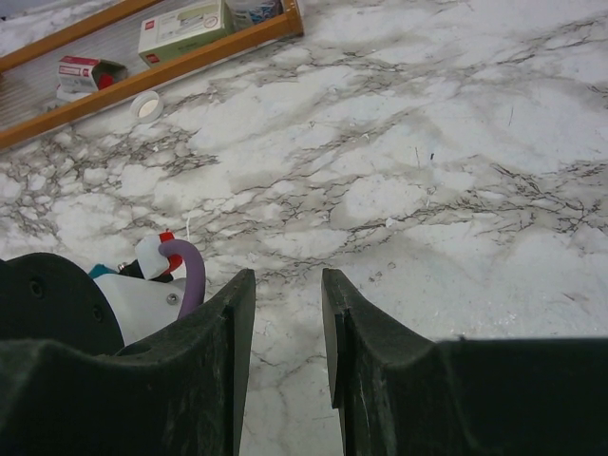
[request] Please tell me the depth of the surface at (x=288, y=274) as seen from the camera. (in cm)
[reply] The estimated depth of the surface at (x=288, y=274) from the camera is 31.5cm.
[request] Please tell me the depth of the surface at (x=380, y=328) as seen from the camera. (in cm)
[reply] The estimated depth of the surface at (x=380, y=328) from the camera is 8.6cm.
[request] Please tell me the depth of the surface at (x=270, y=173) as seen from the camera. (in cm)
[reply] The estimated depth of the surface at (x=270, y=173) from the camera is 36.1cm.
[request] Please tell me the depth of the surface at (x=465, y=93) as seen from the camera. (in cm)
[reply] The estimated depth of the surface at (x=465, y=93) from the camera is 33.3cm.
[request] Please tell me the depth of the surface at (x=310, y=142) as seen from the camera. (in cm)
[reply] The estimated depth of the surface at (x=310, y=142) from the camera is 36.2cm.
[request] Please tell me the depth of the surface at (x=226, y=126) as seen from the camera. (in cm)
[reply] The estimated depth of the surface at (x=226, y=126) from the camera is 40.3cm.
